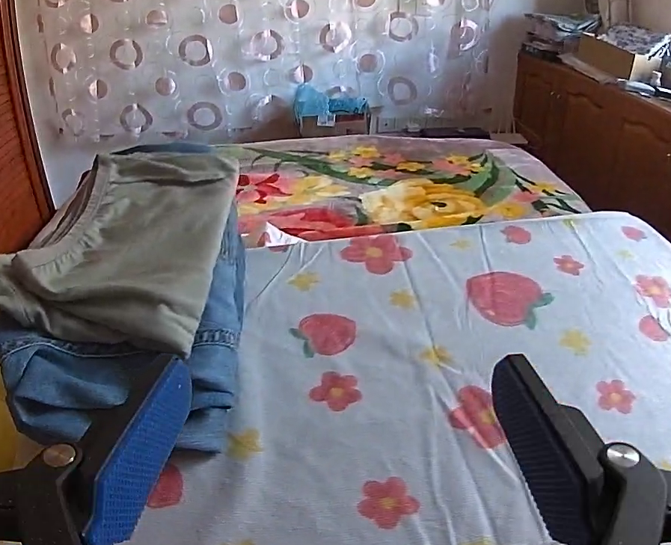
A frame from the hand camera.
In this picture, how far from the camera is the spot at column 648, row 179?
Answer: The range from the camera to the spot at column 648, row 179 is 137.5 cm.
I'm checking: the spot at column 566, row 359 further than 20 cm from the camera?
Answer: Yes.
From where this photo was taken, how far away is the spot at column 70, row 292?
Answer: Looking through the camera, the spot at column 70, row 292 is about 24.1 cm away.
